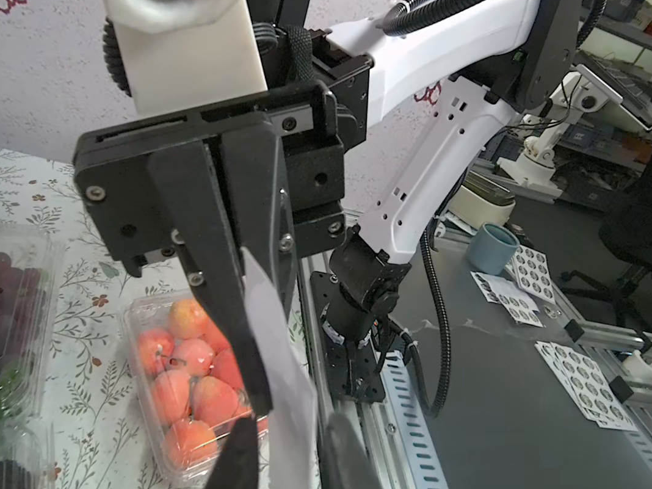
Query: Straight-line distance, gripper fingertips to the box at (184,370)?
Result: around 0.329 m
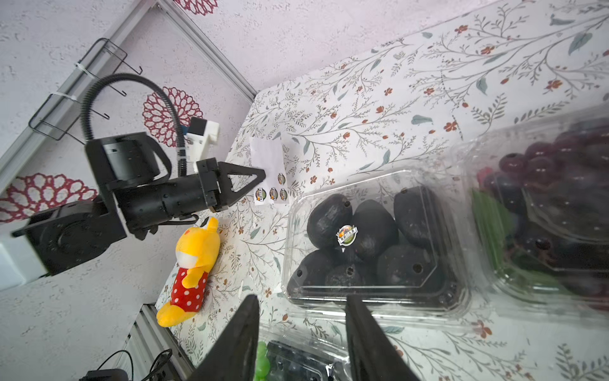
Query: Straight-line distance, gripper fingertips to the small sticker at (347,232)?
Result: around 0.149 m
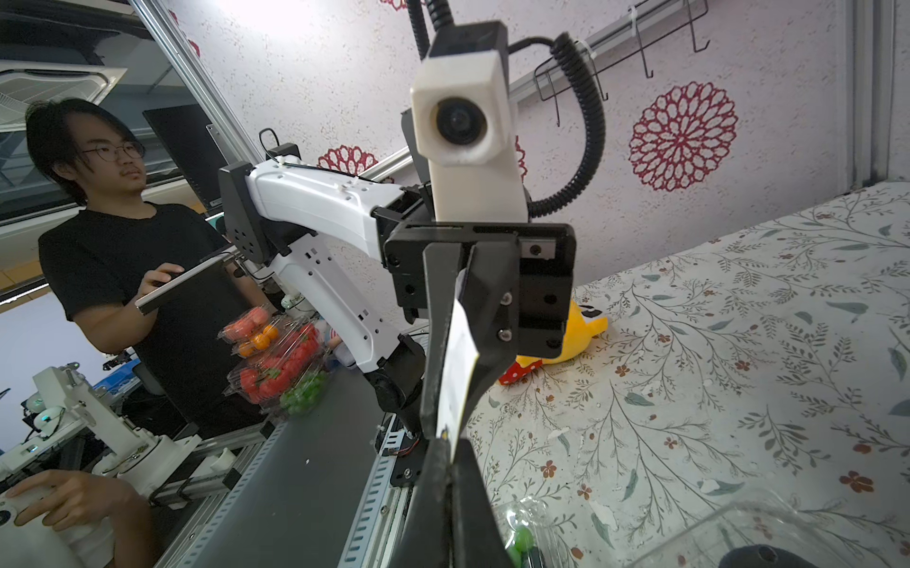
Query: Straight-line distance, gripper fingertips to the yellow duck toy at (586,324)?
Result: around 0.417 m
